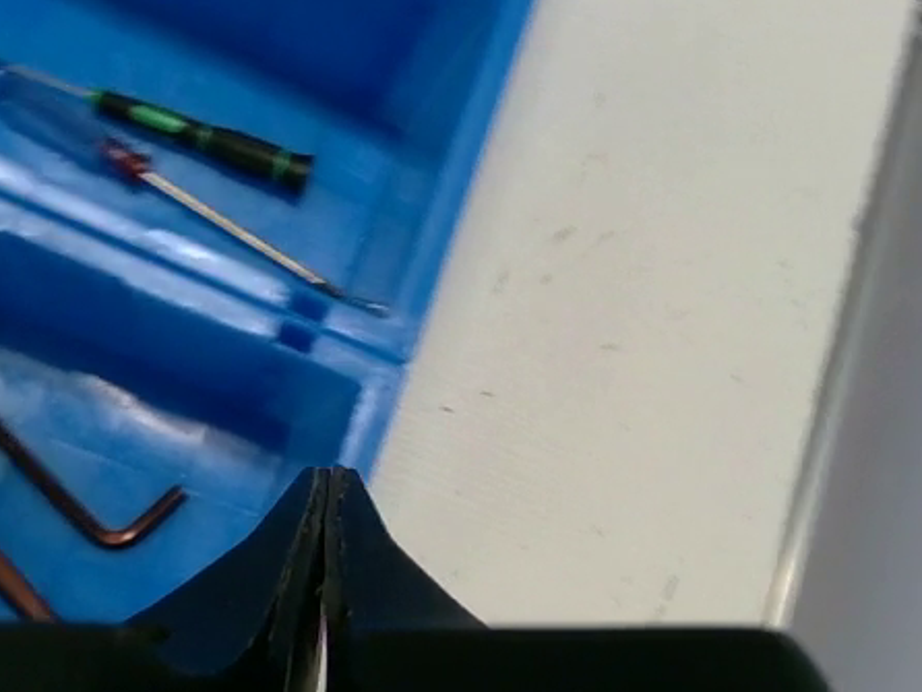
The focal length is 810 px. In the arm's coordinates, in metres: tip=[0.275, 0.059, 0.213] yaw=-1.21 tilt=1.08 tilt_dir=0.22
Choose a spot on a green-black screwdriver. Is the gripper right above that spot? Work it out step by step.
Green-black screwdriver: at (232, 147)
Spot straight below the gripper: (230, 515)
Offset right in the image ≈ -0.007 m
Offset up in the image ≈ 0.155 m
Image right, in the arm's axes = (cos(yaw), sin(yaw)) = (cos(-1.21), sin(-1.21)) = (0.353, -0.936)
Image up, in the arm's axes = (-sin(yaw), cos(yaw)) = (0.936, 0.353)
Move = offset right * image right + offset up * image up = -0.007 * (0.353, -0.936) + 0.155 * (0.936, 0.353) = (0.143, 0.061) m
Goal = tip + move = (0.275, 0.059) + (0.143, 0.061) = (0.418, 0.120) m
Distance to move = sqrt(0.143^2 + 0.061^2) = 0.155 m
Lined up (within 0.02 m)? 0.155 >= 0.02, so no
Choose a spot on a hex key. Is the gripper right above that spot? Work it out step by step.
Hex key: at (108, 538)
Spot straight below the gripper: (230, 515)
Offset right in the image ≈ -0.049 m
Offset up in the image ≈ -0.010 m
Image right, in the arm's axes = (cos(yaw), sin(yaw)) = (cos(-1.21), sin(-1.21)) = (0.353, -0.936)
Image up, in the arm's axes = (-sin(yaw), cos(yaw)) = (0.936, 0.353)
Move = offset right * image right + offset up * image up = -0.049 * (0.353, -0.936) + (-0.010) * (0.936, 0.353) = (-0.027, 0.042) m
Goal = tip + move = (0.275, 0.059) + (-0.027, 0.042) = (0.248, 0.101) m
Distance to move = sqrt((-0.027)^2 + 0.042^2) = 0.050 m
Lined up (within 0.02 m)? 0.050 >= 0.02, so no
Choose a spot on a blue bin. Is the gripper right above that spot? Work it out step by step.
Blue bin: at (344, 23)
Spot straight below the gripper: (230, 515)
Offset right in the image ≈ 0.034 m
Offset up in the image ≈ 0.198 m
Image right, in the arm's axes = (cos(yaw), sin(yaw)) = (cos(-1.21), sin(-1.21)) = (0.353, -0.936)
Image up, in the arm's axes = (-sin(yaw), cos(yaw)) = (0.936, 0.353)
Move = offset right * image right + offset up * image up = 0.034 * (0.353, -0.936) + 0.198 * (0.936, 0.353) = (0.197, 0.038) m
Goal = tip + move = (0.275, 0.059) + (0.197, 0.038) = (0.472, 0.097) m
Distance to move = sqrt(0.197^2 + 0.038^2) = 0.201 m
Lined up (within 0.02 m)? 0.201 >= 0.02, so no
